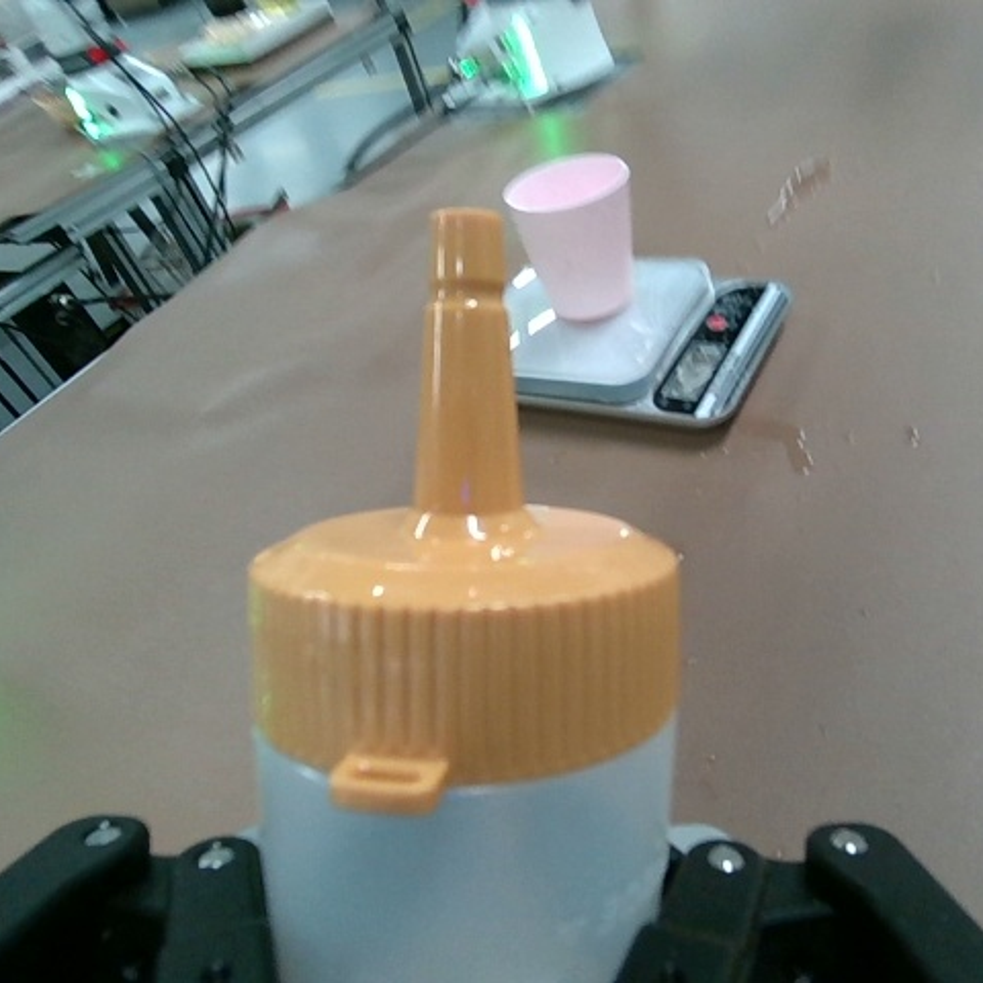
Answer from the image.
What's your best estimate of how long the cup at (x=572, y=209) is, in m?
0.102 metres
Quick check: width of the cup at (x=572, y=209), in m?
0.068 metres
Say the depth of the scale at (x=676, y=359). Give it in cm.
49.1 centimetres
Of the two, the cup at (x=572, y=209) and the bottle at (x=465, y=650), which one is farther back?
The cup
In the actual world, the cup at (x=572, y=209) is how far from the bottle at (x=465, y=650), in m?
0.420 metres
